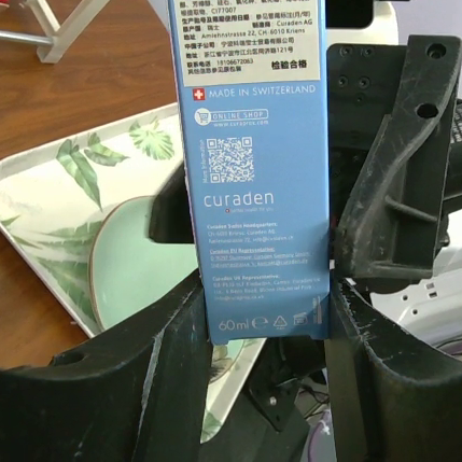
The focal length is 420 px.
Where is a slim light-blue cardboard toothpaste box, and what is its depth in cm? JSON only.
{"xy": [247, 3], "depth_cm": 9.8}
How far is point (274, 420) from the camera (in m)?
0.469
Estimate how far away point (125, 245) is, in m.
0.403
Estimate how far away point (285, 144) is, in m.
0.107
